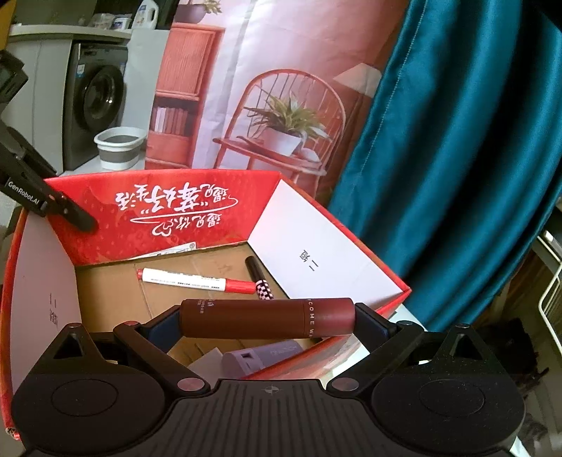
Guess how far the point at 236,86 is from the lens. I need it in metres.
The depth is 0.844 m.
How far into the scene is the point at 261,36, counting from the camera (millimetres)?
It's 726 mm away.
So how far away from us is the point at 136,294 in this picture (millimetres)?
It's roughly 276 mm from the lens.
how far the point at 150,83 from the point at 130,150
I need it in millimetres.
It comes to 625 mm.
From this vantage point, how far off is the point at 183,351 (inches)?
9.6 in from the camera.
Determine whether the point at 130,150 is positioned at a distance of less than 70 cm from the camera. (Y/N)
N
